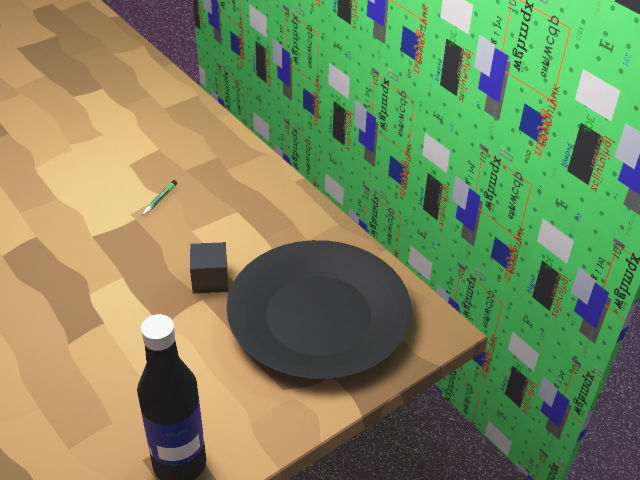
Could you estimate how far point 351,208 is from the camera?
1958 millimetres

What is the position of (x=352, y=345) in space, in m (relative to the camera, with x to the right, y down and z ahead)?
(0.041, 0.132, 1.100)

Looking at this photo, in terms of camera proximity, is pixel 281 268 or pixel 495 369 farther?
pixel 495 369

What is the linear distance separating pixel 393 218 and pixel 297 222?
596 mm

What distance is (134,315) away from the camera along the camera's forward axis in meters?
1.134

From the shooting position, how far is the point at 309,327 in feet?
3.675

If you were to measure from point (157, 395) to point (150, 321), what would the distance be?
0.267 ft

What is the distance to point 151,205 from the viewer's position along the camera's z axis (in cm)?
127.6

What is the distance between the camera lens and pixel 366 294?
116.2 centimetres

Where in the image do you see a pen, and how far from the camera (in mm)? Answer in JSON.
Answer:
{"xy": [160, 196], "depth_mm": 1290}

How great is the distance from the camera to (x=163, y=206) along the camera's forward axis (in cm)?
128.6

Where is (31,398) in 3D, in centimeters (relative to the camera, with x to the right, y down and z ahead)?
(-34.1, 18.7, 103.7)

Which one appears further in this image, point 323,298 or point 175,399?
point 323,298

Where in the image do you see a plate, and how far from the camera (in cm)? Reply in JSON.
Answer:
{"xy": [318, 309], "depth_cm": 114.3}

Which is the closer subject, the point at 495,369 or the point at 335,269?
the point at 335,269

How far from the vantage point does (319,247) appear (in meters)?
1.203

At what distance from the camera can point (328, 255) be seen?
1199 mm

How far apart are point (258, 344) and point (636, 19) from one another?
2.126ft

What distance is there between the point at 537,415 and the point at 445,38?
2.463 feet
